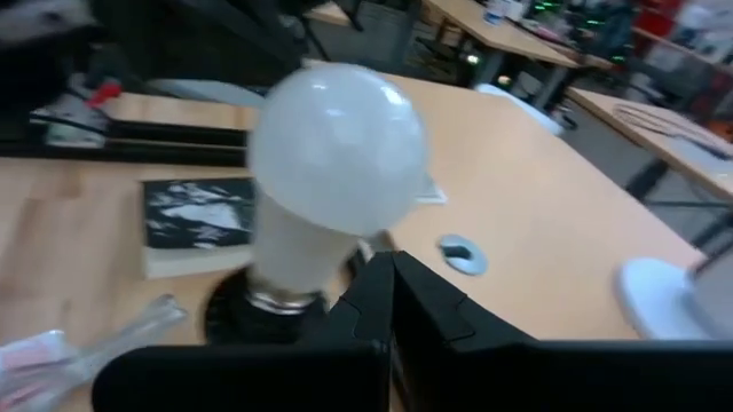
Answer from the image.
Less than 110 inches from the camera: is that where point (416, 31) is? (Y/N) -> N
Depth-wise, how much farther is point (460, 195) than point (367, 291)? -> 23.3 inches
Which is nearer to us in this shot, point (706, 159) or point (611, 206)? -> Point (611, 206)
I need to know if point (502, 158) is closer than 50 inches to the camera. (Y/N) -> Y
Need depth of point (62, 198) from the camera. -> 16.2 inches
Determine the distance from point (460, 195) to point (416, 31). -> 134.2 inches
